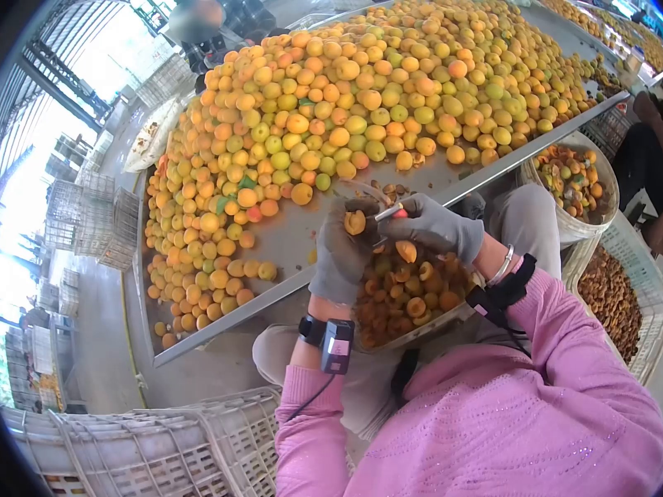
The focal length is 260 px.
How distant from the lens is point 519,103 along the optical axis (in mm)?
378

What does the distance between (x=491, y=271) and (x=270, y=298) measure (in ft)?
1.234

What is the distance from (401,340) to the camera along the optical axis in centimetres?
53.7

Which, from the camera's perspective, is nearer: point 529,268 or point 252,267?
point 529,268

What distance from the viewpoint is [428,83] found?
425 millimetres

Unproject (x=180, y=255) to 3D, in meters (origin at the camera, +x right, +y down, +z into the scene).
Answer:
(-0.382, 0.016, 0.563)

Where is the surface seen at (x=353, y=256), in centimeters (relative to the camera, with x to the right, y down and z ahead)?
(2.9, 1.1, 34.1)

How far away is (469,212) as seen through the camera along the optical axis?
2.551 ft

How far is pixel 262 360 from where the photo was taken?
389mm

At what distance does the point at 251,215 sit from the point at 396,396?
0.476 metres

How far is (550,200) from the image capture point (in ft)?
1.037

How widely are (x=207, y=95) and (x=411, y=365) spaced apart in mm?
767

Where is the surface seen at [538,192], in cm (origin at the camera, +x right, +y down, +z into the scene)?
(35.5, -9.9, 32.3)

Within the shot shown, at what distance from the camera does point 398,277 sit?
1.924 ft

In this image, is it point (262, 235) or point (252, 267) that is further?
point (262, 235)

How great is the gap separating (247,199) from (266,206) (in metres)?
0.048

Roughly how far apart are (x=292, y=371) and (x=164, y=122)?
3.354 ft

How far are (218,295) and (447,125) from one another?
2.009ft

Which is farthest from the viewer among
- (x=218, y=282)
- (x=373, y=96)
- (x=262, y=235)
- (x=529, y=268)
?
(x=262, y=235)

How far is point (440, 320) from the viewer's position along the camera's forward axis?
0.519 metres

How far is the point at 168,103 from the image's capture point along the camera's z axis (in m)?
0.848

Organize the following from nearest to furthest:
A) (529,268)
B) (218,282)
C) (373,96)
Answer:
(529,268)
(373,96)
(218,282)
